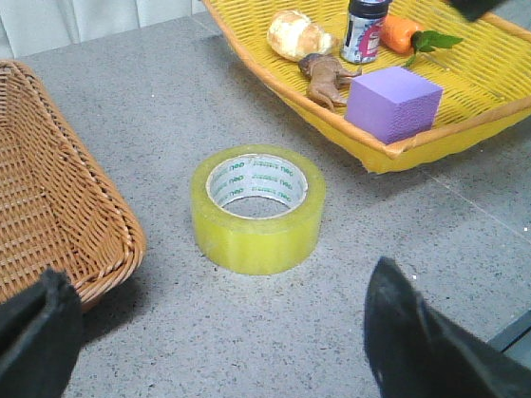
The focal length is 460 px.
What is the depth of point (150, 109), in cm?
55.2
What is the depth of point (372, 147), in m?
0.371
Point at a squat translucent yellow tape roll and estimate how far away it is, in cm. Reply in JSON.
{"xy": [245, 244], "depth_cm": 34.6}
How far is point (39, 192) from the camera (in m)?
0.424
